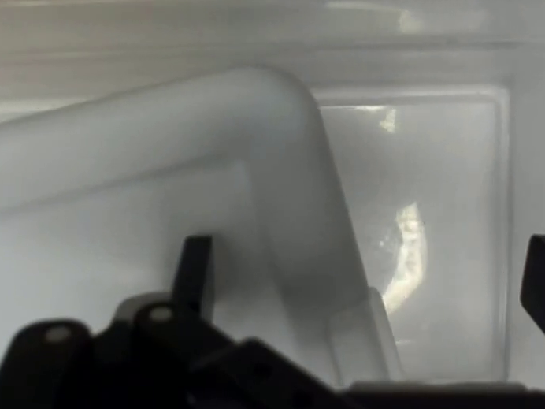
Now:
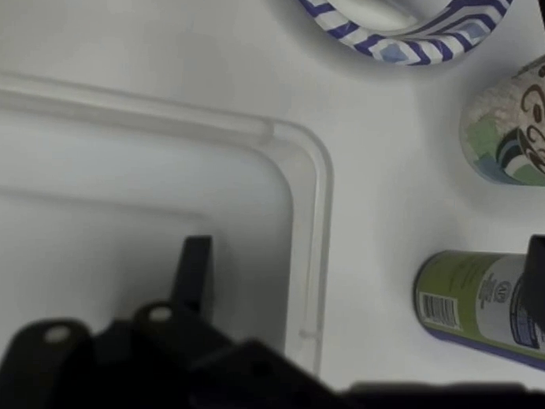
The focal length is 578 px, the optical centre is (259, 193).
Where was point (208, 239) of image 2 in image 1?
moved
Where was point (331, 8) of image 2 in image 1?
out of view
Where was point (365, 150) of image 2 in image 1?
out of view
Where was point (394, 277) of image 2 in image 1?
out of view
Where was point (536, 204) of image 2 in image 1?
out of view
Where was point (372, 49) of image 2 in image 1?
out of view
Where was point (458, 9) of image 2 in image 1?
out of view
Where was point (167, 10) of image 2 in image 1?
out of view
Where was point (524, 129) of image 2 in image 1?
out of view
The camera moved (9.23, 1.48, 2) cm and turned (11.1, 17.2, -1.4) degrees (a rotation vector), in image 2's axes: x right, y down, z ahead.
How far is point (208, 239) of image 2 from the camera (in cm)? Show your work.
In image 1: it moved, so can't triangulate
Depth ≈ 15.0 cm
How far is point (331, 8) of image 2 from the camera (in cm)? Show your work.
In image 1: out of view, so can't triangulate
Depth ≈ 28.0 cm
